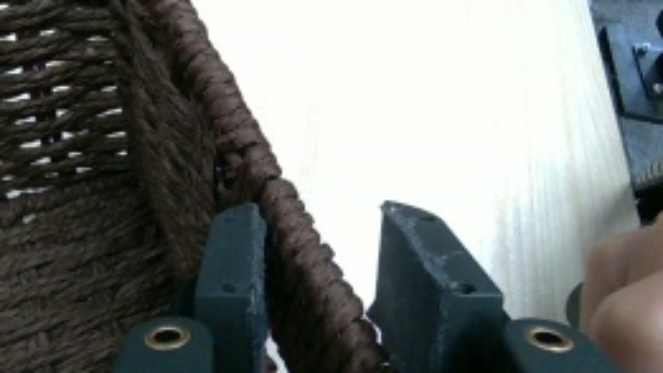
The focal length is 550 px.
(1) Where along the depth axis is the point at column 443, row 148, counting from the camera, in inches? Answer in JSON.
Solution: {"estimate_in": 10.8}
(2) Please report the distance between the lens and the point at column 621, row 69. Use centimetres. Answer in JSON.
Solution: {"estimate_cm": 136.7}
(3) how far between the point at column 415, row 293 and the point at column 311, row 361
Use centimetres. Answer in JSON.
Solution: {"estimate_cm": 2.4}
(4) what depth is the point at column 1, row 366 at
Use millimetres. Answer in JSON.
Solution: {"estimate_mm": 174}
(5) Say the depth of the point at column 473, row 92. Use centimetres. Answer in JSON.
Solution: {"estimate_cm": 30.1}
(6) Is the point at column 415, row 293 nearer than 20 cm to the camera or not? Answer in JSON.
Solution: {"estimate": true}
